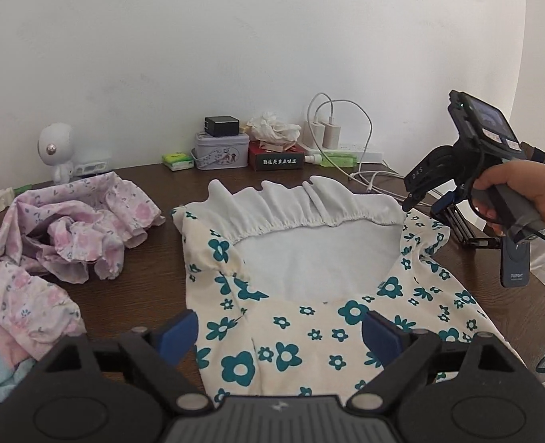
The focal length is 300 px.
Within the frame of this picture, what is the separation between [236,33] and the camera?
1.707ft

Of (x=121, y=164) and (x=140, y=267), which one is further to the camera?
(x=121, y=164)

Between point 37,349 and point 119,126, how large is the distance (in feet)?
1.602

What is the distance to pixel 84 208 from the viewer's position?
0.302 metres

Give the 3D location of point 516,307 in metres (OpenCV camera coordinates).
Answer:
(0.324, 0.107, 0.288)

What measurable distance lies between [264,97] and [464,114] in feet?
1.444

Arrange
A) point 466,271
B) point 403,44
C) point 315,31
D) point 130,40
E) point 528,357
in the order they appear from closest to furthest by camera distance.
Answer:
1. point 528,357
2. point 466,271
3. point 130,40
4. point 315,31
5. point 403,44

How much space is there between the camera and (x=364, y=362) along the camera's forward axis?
22.1 centimetres

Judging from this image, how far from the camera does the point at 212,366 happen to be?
0.200 metres

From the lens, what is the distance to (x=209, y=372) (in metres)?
0.197

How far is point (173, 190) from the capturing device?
1.600 ft

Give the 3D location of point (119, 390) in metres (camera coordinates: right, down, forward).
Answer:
(-0.036, 0.038, 0.055)

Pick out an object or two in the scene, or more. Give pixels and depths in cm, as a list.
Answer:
- brown table (153, 275): 30.0 cm
- small white robot toy (54, 151): 41.5 cm

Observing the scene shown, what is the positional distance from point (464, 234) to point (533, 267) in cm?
38.4

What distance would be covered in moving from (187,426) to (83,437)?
0.89 inches

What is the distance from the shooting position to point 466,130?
25.3 cm

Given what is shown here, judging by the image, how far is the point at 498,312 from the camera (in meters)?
0.281

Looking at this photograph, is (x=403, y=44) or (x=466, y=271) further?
(x=403, y=44)
